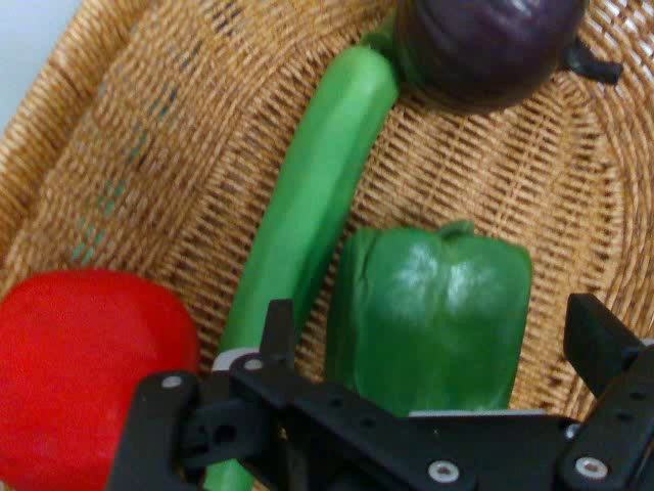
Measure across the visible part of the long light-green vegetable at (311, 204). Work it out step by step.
Actual span ~ 2.8 cm
Endpoints: (275, 190), (346, 219)
Apparent span = sqrt((346 - 275)**2 + (219 - 190)**2) = 77 px
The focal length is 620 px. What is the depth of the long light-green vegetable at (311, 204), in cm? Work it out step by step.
Depth = focal length * actual span / apparent span = 620 * 2.8 / 77 = 22.5 cm
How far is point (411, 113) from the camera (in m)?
0.25
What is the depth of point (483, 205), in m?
0.25
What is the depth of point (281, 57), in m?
0.25
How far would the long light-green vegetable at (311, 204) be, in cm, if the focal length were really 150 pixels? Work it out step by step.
Depth = focal length * actual span / apparent span = 150 * 2.8 / 77 = 5.5 cm
